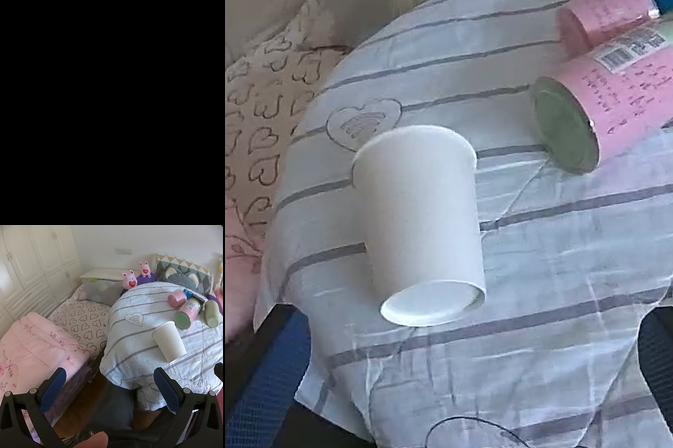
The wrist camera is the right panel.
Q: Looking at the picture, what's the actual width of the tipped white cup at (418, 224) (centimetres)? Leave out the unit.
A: 5.9
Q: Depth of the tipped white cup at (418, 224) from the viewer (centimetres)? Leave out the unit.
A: 23.9
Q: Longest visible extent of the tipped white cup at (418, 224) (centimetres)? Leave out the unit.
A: 10.6
